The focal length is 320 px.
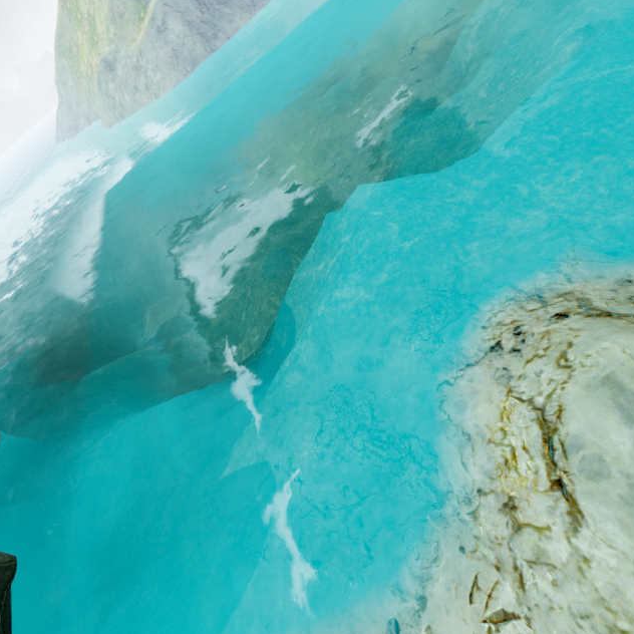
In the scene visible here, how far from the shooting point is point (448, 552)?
333cm

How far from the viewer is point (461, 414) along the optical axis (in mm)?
3954

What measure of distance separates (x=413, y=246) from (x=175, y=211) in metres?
23.7

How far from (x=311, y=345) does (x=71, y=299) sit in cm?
3161

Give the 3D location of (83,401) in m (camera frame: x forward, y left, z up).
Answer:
(13.28, 9.63, -3.51)

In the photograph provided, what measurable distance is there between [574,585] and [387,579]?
183 cm

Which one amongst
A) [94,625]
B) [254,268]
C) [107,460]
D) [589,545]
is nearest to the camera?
[589,545]

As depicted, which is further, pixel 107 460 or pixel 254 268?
pixel 254 268

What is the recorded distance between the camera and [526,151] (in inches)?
237

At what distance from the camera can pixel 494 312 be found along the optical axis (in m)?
4.39

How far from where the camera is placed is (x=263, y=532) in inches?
186

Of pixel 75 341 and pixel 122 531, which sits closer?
pixel 122 531

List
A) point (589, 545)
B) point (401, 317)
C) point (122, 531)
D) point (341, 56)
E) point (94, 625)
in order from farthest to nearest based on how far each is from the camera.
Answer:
point (341, 56), point (122, 531), point (94, 625), point (401, 317), point (589, 545)

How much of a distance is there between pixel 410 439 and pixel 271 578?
101 inches

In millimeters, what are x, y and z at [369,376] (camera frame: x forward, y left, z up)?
(5236, -862, -977)

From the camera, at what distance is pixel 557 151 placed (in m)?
5.67

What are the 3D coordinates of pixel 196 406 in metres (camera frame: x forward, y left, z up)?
(8.71, 3.27, -2.44)

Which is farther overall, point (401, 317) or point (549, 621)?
point (401, 317)

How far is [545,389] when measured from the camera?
10.7 ft

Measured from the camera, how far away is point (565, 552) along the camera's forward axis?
2726 millimetres

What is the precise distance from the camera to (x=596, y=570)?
8.38 ft

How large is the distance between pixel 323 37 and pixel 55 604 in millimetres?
31114

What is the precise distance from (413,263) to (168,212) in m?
24.5
